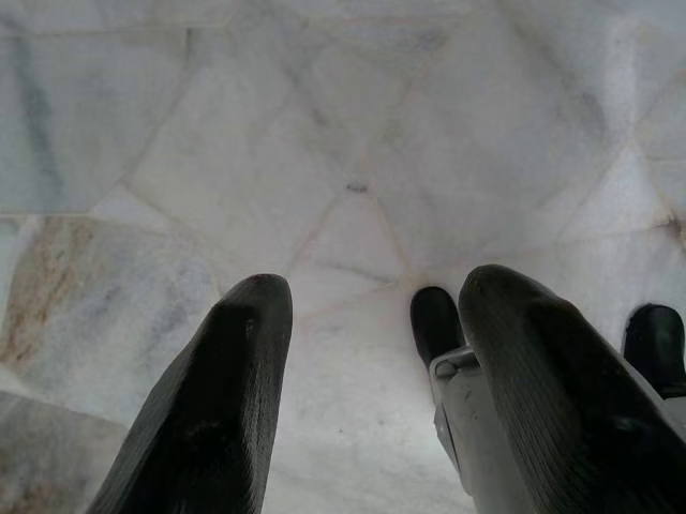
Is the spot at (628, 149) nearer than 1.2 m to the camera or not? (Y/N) Y.
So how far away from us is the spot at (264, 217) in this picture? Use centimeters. 70.3 cm.
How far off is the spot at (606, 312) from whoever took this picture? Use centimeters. 63.8 cm.
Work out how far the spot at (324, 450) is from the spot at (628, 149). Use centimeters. 65.1 cm.
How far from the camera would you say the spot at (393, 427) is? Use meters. 0.672 m.
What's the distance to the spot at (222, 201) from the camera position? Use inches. 28.1 in.
